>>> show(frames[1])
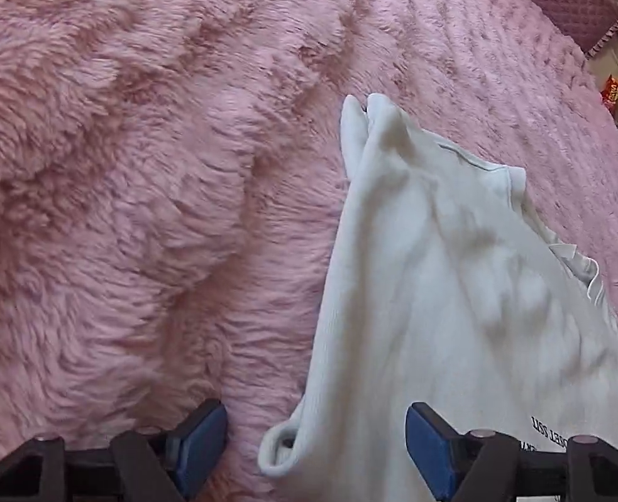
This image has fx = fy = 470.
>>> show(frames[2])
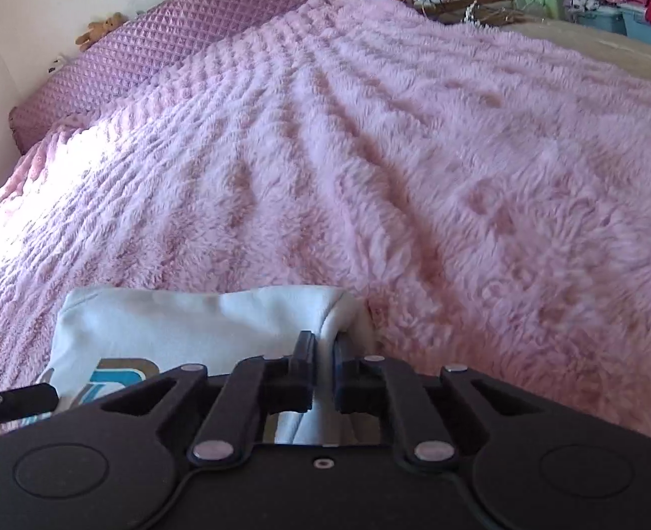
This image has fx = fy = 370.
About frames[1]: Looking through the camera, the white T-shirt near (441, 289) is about 21.0cm away.
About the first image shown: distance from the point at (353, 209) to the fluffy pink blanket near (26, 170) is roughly 13.4cm
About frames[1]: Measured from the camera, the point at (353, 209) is 20.5cm away.
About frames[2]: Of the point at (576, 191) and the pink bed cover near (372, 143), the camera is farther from the pink bed cover near (372, 143).
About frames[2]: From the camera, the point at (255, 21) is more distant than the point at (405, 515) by 140.8cm.
